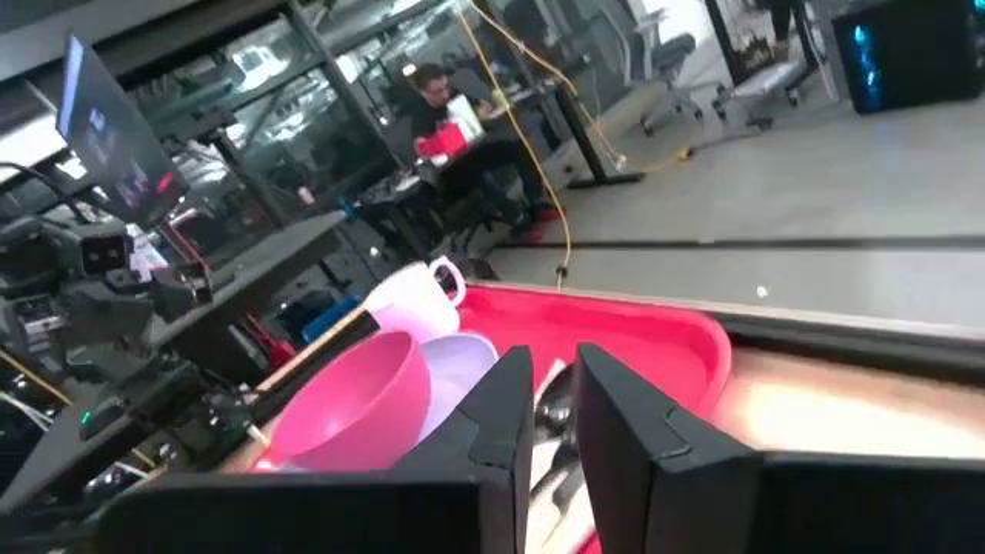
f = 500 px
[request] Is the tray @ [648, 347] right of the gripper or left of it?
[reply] right
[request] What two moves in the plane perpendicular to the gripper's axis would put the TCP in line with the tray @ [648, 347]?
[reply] right by 11.0 cm, then down by 13.9 cm
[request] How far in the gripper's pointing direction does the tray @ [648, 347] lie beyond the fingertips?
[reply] 26.6 cm
